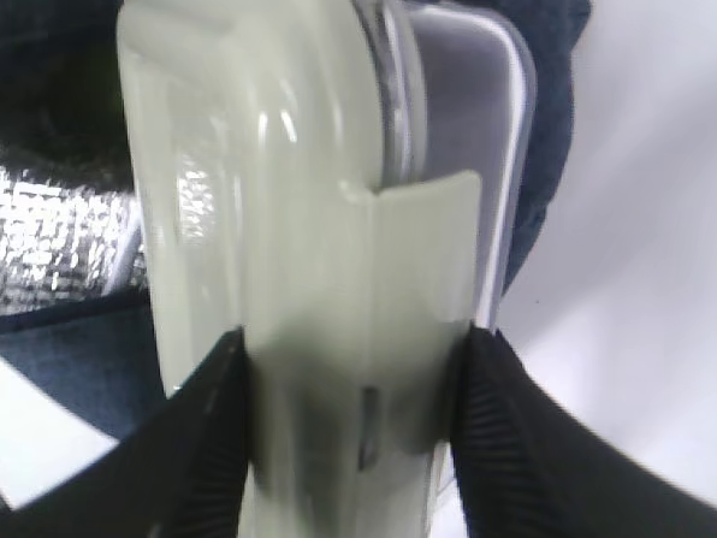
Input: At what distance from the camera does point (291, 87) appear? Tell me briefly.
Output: The z-distance from the camera to point (291, 87) is 9.0 cm.
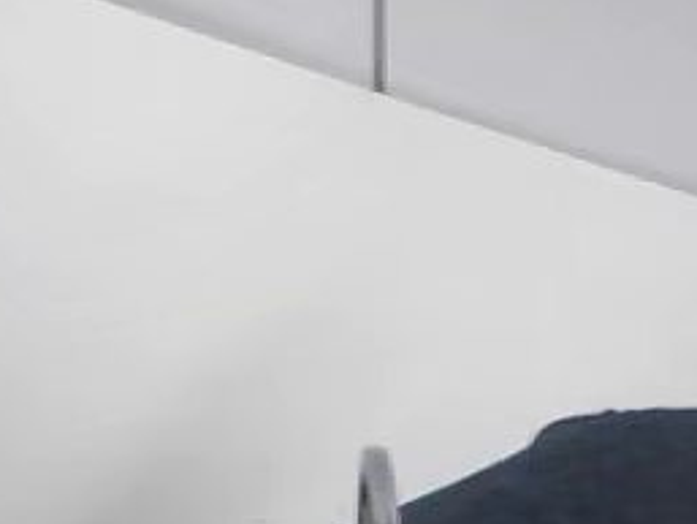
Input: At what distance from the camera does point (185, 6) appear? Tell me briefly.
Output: The z-distance from the camera to point (185, 6) is 67.8 cm.
